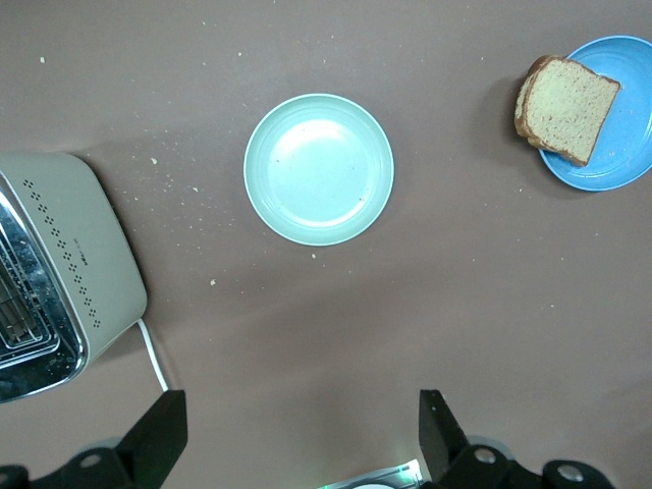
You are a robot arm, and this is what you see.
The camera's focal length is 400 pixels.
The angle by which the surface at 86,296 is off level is 87 degrees.
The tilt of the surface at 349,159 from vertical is 86 degrees.
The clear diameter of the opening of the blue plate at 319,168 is 186 millimetres.
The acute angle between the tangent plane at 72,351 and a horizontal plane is 15 degrees.
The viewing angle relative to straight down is 12 degrees.
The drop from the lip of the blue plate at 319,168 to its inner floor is 17 millimetres.
